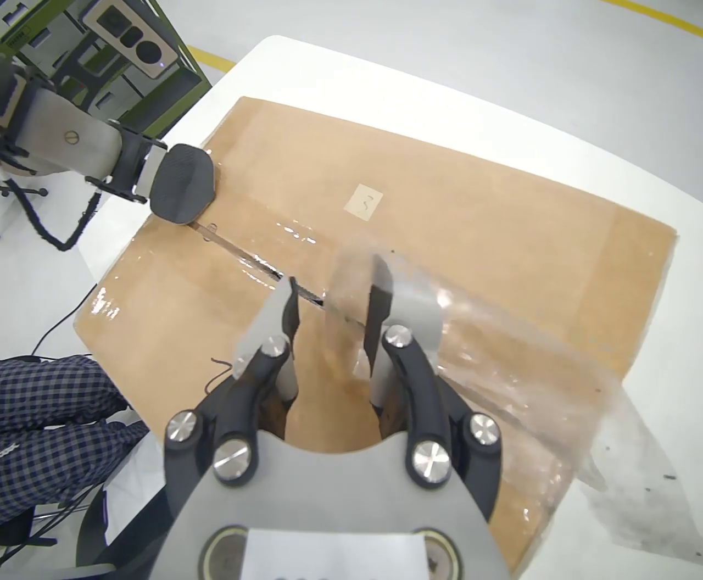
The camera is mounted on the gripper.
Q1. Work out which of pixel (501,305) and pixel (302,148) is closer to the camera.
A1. Pixel (501,305)

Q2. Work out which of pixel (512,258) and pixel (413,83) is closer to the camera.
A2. Pixel (512,258)

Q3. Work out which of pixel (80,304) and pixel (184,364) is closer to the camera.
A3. Pixel (184,364)

